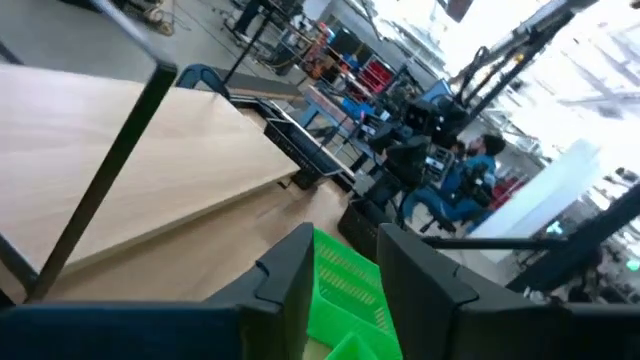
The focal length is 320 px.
Do you think the point at column 24, row 100 or the point at column 7, row 153 is closer to the camera?
A: the point at column 7, row 153
B: the point at column 24, row 100
Answer: A
How distant is the point at column 565, row 154 from the point at column 7, row 153?
A: 1869 millimetres
B: 4032 millimetres
C: 18756 millimetres
D: 8696 millimetres
Answer: B
Estimate the depth separation of the point at column 565, row 154 relative to the point at column 539, row 298.
A: 6245 millimetres
B: 3999 millimetres
C: 1640 millimetres
D: 2561 millimetres
Answer: D
Check whether the distance from the camera to the point at column 140, row 287 exceeds 400 millimetres.
A: No
B: Yes
Answer: A
camera to the point at column 358, row 65 distance pls
A: 1976 millimetres
B: 3696 millimetres
C: 564 millimetres
D: 1056 millimetres
Answer: B
Report the point-to-point distance between the point at column 24, row 100 and the point at column 358, row 65.
A: 1834 millimetres
B: 3731 millimetres
C: 902 millimetres
Answer: B
The point at column 560, row 172 — depth?
A: 3246 millimetres
B: 1495 millimetres
Answer: A
